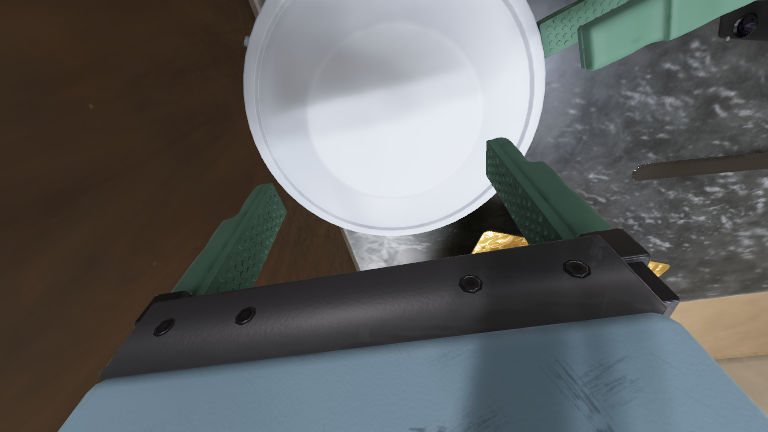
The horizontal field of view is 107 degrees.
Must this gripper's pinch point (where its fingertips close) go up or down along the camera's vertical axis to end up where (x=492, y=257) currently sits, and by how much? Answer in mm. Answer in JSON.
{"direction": "down", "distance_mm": 29}

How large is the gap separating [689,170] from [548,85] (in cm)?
27.9

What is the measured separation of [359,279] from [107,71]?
24.74 inches

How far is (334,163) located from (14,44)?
0.461m

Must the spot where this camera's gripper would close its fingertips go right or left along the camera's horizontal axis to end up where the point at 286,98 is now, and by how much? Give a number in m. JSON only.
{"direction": "left", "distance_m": 0.062}

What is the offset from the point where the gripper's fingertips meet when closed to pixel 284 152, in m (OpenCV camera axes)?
(-0.071, -0.028, 0.062)

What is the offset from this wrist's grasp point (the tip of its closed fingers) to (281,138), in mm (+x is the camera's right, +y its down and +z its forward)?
(-71, -36, 55)

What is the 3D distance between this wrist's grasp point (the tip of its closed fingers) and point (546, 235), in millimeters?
86

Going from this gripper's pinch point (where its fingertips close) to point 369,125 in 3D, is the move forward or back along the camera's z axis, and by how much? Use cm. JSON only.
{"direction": "forward", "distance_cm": 5.0}

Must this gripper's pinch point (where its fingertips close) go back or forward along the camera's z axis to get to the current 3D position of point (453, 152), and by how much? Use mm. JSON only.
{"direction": "forward", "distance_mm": 62}

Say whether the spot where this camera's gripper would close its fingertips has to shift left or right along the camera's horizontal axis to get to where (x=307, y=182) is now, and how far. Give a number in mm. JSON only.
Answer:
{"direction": "left", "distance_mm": 58}

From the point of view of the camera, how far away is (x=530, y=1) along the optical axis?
0.311 meters

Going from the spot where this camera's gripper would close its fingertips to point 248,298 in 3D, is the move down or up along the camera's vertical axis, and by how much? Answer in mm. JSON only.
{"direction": "down", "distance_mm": 40}

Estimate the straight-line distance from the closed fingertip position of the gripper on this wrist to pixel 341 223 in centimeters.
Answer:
10.8

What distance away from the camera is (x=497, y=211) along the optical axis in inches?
18.88

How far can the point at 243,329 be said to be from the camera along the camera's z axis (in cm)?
6.2

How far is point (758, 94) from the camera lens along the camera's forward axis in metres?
0.369

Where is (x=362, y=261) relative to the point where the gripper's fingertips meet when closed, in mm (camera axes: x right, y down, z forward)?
(-39, 107, 398)

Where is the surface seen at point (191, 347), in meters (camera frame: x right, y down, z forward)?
(-0.041, 0.028, 0.061)

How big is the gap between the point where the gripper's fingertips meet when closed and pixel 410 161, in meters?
0.073
